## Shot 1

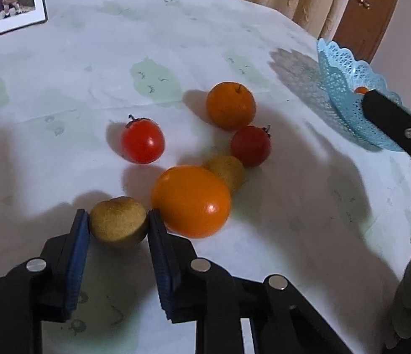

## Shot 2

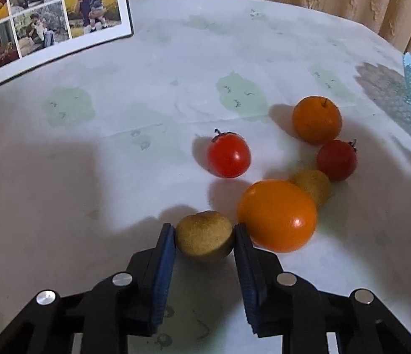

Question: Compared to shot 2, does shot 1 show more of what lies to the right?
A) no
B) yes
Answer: B)

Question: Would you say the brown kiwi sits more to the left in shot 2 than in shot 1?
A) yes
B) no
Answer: B)

